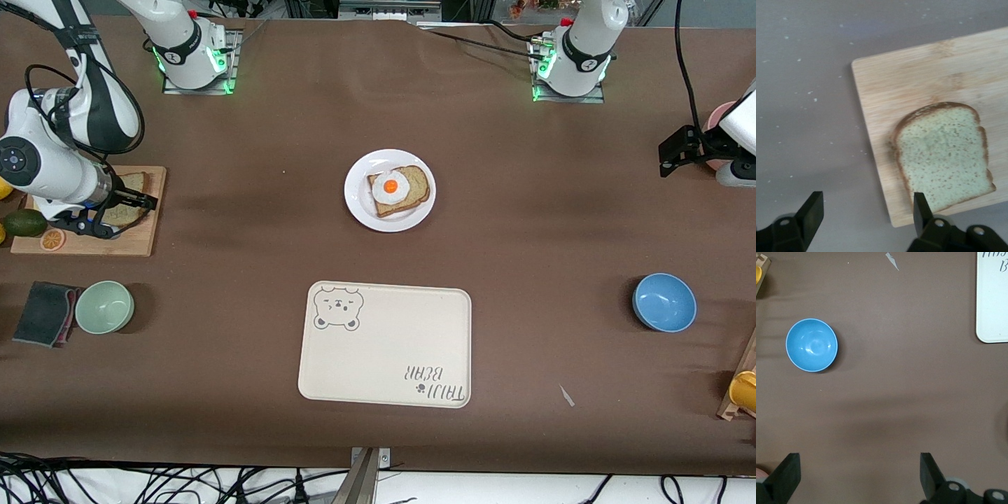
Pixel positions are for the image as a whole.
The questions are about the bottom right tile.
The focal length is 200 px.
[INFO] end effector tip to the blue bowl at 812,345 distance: 45 cm
